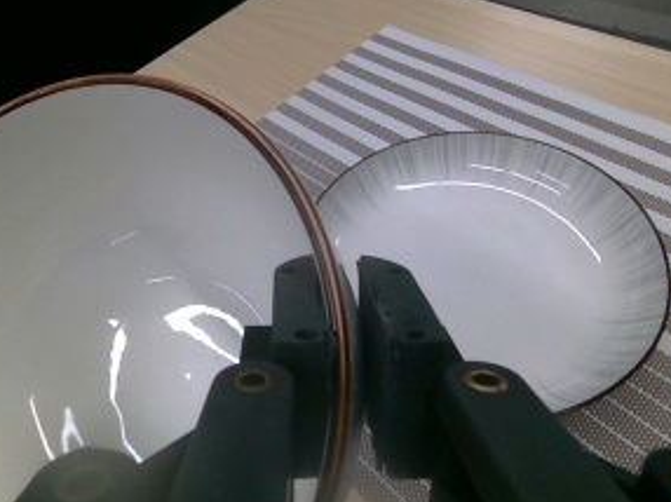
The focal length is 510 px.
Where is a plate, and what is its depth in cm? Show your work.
Location: (519, 233)
Edges: (387, 148), (649, 354)
Apparent span = √((649 − 387)² + (354 − 148)²) = 333 px
Actual span ≈ 17.6 cm
Depth = focal length × actual span ÷ apparent span = 510 × 17.6 ÷ 333 = 27.0 cm
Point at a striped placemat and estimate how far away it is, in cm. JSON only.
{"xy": [409, 87], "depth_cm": 39.6}
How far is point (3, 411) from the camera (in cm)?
16.5
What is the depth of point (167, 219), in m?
0.170
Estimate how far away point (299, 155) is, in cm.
37.6
